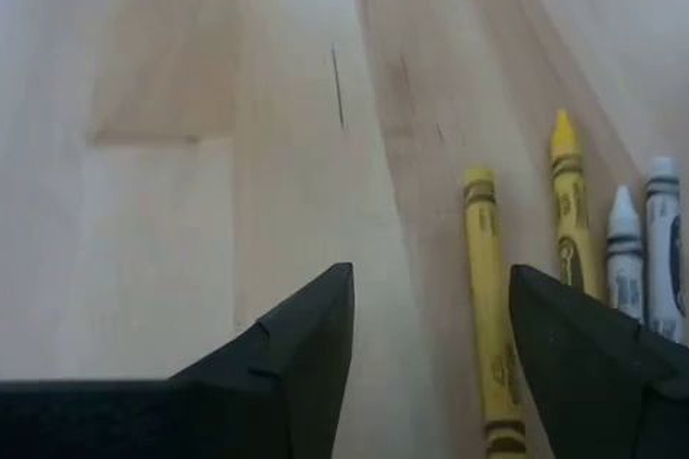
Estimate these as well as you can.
With respect to the gripper tips, the lateral displacement of the white crayon at (626, 246) is 5.1 cm to the right.
To bring the fingertips to the yellow crayon at (504, 420), the gripper must move 1.5 cm to the right, 2.5 cm down and 1.6 cm back.
The fingertips would draw level with the white crayon at (626, 246) after a forward move of 1.5 cm.
